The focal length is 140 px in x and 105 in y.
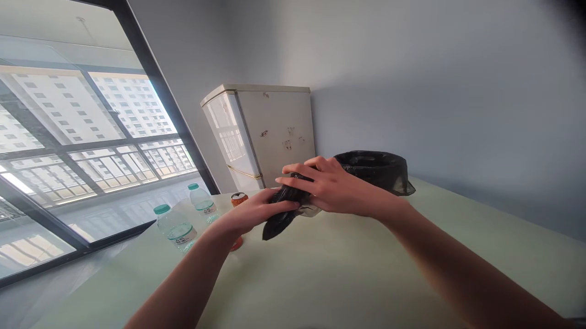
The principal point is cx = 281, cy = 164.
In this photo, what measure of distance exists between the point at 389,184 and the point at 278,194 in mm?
310

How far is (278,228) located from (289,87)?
2.914ft

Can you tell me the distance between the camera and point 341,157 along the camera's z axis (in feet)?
1.696

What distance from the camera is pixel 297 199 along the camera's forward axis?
0.240 m

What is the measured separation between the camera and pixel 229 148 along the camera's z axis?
123.5 cm

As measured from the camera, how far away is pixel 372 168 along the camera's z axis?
36.2 centimetres

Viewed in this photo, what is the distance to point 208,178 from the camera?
5.439 feet

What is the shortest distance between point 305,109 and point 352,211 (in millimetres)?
879

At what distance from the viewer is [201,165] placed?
5.128 feet

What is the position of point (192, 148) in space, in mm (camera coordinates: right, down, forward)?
(-929, -226, 1477)

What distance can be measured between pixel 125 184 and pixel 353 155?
407.5cm

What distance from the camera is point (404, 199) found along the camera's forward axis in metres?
0.206

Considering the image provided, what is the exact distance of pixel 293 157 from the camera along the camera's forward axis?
0.943 metres

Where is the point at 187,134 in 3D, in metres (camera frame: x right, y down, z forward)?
(-0.914, -0.390, 1.382)

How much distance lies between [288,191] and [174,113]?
1.575 meters

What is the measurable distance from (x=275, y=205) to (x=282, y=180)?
0.059 meters

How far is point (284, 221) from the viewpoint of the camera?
226mm

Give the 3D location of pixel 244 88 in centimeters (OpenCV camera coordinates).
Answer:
(-16.7, -45.7, 63.7)
